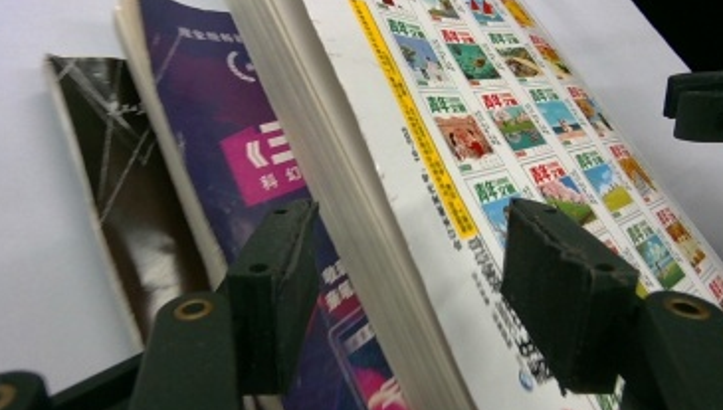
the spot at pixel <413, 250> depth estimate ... 121 millimetres
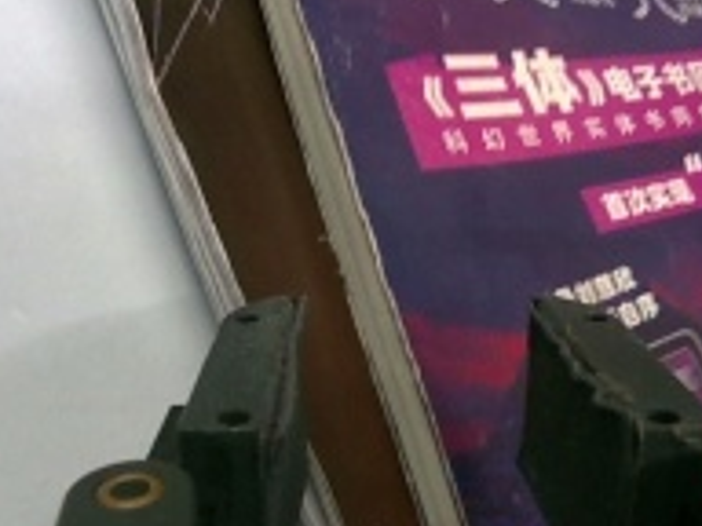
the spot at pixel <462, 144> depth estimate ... 155 millimetres
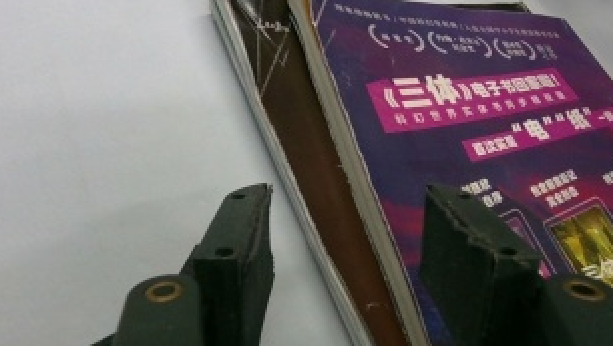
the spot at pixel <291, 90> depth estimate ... 169 millimetres
